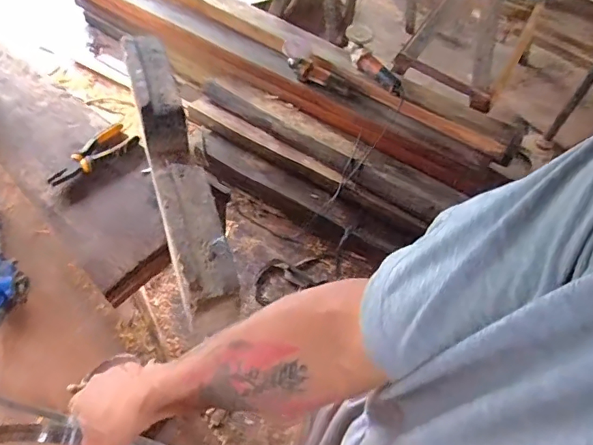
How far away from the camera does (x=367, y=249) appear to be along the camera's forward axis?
1.72m

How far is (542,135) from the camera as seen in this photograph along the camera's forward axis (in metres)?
2.08

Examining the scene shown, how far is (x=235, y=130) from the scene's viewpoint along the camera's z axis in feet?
6.01

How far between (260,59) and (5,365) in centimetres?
157.0

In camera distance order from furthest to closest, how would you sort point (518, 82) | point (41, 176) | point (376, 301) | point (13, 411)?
1. point (518, 82)
2. point (41, 176)
3. point (13, 411)
4. point (376, 301)

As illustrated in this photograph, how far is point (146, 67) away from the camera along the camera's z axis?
2.616ft

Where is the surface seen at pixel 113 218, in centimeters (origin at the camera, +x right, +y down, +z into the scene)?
(-30.5, -0.8, 78.2)

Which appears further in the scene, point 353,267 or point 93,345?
point 353,267

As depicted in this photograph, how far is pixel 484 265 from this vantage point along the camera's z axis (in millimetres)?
253

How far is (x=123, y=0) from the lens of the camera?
2.13 metres

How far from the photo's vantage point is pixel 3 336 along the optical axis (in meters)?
0.59

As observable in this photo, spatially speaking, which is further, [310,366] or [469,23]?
[469,23]

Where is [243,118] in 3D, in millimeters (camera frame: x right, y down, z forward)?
(-213, -412, 1877)

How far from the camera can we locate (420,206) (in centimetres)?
165.6

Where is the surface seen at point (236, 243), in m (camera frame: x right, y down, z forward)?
(-0.223, 0.078, 1.757)

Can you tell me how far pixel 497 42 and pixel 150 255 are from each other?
2.42 m

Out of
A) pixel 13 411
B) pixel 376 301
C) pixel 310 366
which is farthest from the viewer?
pixel 13 411

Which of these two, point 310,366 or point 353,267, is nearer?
point 310,366

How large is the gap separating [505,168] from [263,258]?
90.8 centimetres

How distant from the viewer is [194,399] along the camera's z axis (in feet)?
1.35

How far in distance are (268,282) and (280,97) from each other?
0.79 m

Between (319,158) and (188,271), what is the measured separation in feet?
4.03

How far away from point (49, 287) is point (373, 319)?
50.4 centimetres
